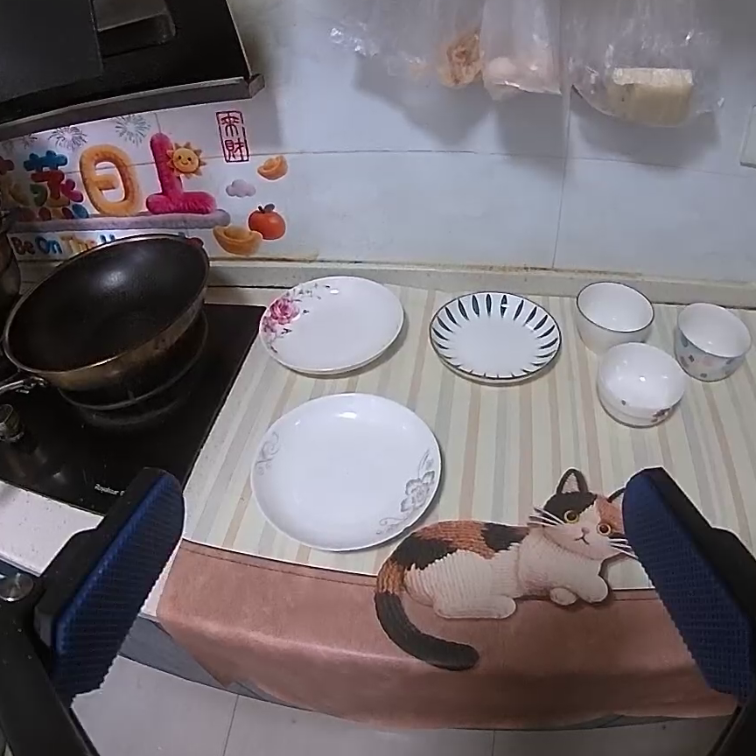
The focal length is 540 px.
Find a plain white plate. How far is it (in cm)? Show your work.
Pixel: (346, 469)
Endpoints: (251, 479), (440, 465)
Apparent size = √((440 − 251)² + (479 − 465)²) = 190 px
True size ≈ 21.4 cm
Distance = focal length × true size ÷ apparent size = 540 × 21.4 ÷ 190 = 60.8 cm
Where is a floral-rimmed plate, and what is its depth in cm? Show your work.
Pixel: (492, 334)
Endpoints: (430, 337), (560, 337)
Apparent size = 560 − 430 = 130 px
True size ≈ 18.4 cm
Distance = focal length × true size ÷ apparent size = 540 × 18.4 ÷ 130 = 76.4 cm
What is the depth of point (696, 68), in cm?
49.8
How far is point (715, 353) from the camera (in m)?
0.655
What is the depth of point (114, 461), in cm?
59.6
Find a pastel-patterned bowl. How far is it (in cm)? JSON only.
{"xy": [710, 334], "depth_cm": 67.2}
